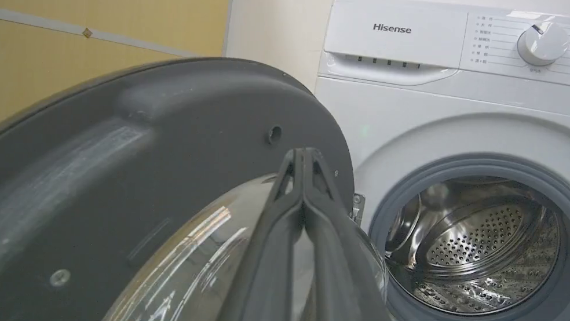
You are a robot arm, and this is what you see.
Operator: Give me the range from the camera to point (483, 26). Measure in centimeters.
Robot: 36.1
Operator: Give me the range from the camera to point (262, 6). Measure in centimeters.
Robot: 91.4
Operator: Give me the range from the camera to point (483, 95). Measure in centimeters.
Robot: 36.5
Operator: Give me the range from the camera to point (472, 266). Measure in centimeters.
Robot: 71.2
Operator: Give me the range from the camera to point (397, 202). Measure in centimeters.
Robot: 44.6
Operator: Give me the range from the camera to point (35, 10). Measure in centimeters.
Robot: 51.3
